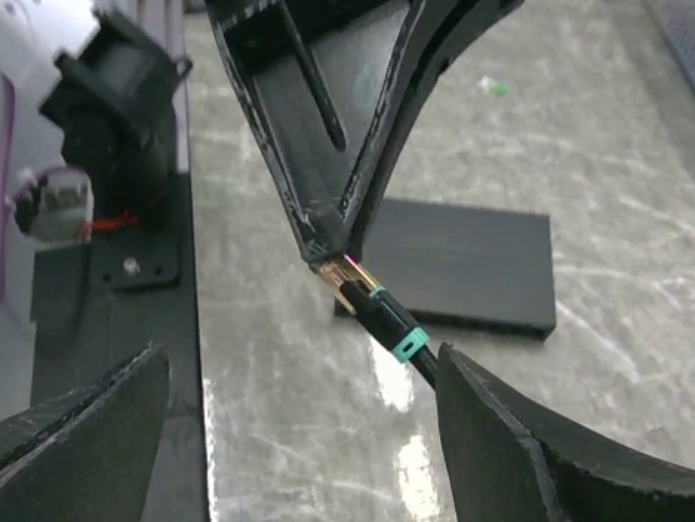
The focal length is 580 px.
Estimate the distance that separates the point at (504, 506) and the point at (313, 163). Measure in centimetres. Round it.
12 centimetres.
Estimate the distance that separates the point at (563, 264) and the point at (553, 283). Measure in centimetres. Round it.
5 centimetres.
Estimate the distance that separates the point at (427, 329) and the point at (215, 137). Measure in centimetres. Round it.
27 centimetres.
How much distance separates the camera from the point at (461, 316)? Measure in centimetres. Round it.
42 centimetres.
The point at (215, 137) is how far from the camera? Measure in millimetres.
539 millimetres.
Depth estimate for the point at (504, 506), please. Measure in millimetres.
91 millimetres.
